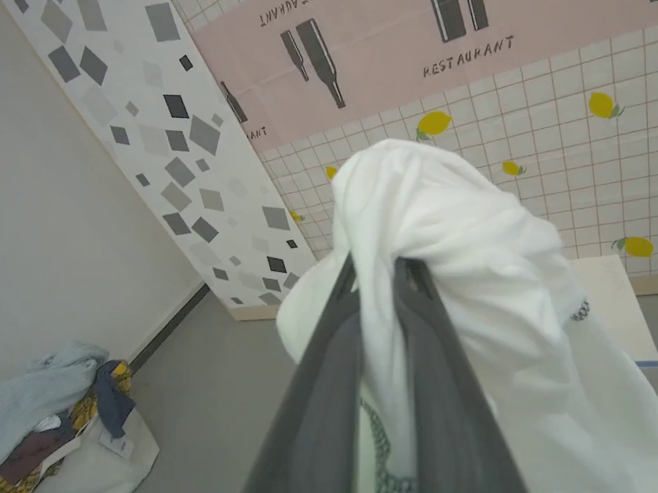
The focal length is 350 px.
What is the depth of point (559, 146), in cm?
70.1
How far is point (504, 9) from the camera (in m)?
0.601
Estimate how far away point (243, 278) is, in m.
1.216
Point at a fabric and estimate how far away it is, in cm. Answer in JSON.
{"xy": [4, 410], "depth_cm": 75.1}
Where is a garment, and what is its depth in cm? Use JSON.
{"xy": [115, 403], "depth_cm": 90.2}
